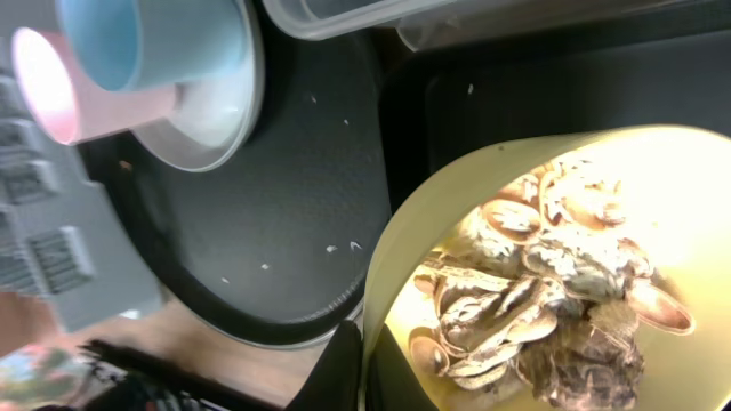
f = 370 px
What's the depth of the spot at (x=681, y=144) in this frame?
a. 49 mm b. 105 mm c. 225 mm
b. 105 mm
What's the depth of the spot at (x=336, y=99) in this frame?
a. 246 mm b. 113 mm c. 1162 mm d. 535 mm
a. 246 mm
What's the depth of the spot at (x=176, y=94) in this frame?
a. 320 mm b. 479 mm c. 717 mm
a. 320 mm
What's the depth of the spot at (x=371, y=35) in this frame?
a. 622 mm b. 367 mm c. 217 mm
c. 217 mm
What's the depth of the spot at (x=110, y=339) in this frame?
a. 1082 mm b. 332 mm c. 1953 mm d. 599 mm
d. 599 mm
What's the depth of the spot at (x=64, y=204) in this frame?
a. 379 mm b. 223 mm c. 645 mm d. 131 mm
a. 379 mm
